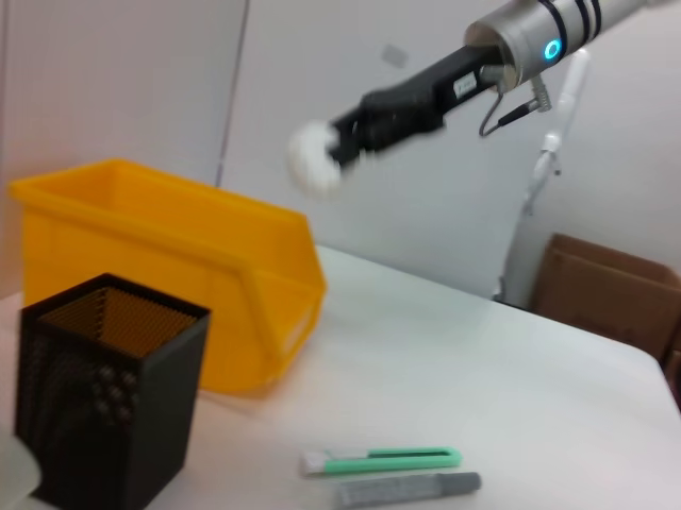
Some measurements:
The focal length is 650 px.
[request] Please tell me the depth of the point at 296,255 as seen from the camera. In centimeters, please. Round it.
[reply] around 57cm
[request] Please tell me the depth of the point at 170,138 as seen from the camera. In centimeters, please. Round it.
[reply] around 75cm
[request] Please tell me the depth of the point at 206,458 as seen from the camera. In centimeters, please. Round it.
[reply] around 42cm
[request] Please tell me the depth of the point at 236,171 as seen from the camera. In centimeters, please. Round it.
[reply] around 90cm
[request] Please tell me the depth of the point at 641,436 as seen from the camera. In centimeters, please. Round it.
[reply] around 59cm
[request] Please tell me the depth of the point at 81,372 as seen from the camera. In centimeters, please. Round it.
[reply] around 32cm
